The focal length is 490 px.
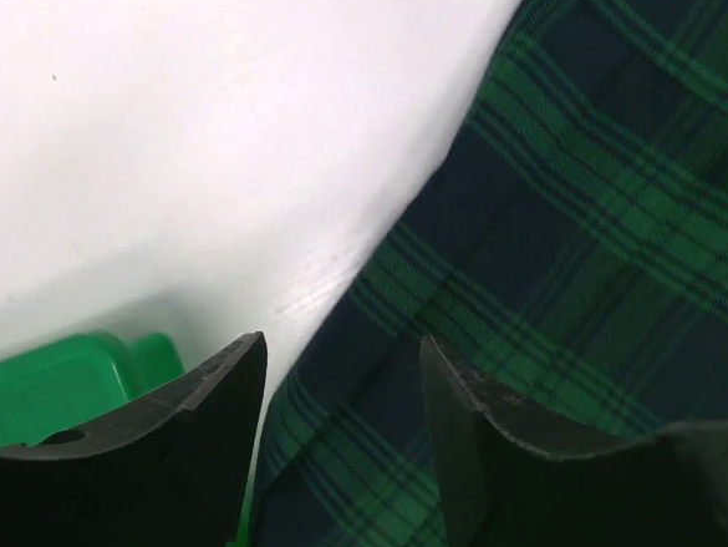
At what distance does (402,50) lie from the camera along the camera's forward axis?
214mm

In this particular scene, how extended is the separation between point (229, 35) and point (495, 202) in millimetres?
144

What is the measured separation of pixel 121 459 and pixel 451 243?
0.17 meters

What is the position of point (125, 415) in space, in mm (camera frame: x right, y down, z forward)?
(-42, 25, 84)

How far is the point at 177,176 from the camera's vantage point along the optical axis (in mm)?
243

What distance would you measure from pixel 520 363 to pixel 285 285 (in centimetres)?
11.6

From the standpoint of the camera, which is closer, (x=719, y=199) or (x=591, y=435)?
(x=591, y=435)

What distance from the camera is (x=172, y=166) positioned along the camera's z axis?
243 mm

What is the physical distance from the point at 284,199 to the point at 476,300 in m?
0.10

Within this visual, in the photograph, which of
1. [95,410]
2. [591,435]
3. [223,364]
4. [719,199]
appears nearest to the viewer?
[591,435]

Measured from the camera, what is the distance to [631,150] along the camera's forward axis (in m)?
0.20

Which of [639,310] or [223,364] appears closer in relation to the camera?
[223,364]

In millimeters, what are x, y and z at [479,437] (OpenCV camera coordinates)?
(19, 27, 79)

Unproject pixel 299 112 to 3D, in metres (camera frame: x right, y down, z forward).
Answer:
(-0.030, -0.074, 0.227)

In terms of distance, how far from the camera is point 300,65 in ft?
0.73

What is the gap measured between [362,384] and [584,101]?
0.15 metres

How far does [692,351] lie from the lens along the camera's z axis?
19.9cm

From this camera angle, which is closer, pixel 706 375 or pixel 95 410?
pixel 706 375

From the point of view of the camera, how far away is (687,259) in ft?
0.65

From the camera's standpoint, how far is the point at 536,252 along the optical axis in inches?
8.16

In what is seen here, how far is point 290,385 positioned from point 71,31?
20.5 cm

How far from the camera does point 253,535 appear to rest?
23.8 centimetres

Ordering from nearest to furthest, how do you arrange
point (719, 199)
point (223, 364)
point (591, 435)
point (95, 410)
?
point (591, 435) → point (223, 364) → point (719, 199) → point (95, 410)
